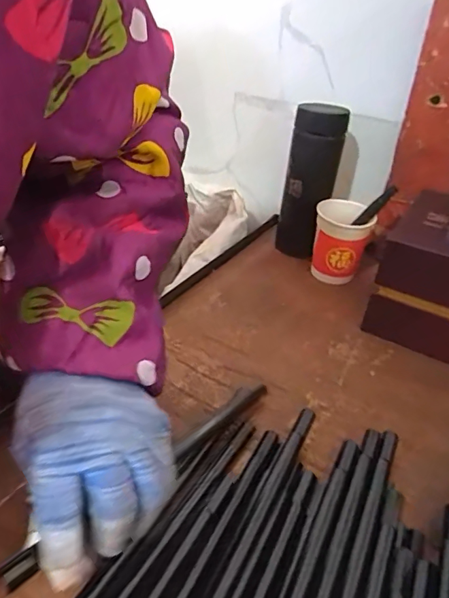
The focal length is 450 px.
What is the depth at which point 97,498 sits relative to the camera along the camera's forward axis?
220 millimetres

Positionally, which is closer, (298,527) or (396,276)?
(298,527)

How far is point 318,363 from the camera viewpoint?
44.1cm

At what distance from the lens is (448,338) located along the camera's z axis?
0.44 metres

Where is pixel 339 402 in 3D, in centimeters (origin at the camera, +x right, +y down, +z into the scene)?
(10.1, 9.2, 39.6)

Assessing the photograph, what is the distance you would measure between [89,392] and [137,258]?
0.09m

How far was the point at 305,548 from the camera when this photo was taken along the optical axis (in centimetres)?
28.1

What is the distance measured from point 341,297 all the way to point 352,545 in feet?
0.96

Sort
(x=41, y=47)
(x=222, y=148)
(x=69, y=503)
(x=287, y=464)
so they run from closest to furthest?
(x=41, y=47), (x=69, y=503), (x=287, y=464), (x=222, y=148)

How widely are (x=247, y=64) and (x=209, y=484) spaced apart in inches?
22.30

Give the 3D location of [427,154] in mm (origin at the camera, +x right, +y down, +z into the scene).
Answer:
(243, -173, 536)

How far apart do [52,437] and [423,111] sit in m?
0.53

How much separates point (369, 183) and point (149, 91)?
405 mm

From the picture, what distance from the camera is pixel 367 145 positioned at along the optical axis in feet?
1.91

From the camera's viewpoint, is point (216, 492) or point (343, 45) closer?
point (216, 492)

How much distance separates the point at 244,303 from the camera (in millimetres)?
513

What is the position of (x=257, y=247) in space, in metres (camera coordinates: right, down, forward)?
(0.045, -0.070, 0.610)

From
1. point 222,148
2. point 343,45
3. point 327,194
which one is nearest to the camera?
point 327,194

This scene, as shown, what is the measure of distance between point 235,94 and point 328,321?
1.220 ft

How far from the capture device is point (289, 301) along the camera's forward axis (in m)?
0.53

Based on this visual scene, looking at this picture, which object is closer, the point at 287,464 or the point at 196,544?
the point at 196,544

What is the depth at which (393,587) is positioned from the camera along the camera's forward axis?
257 millimetres

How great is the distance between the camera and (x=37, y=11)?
0.16m
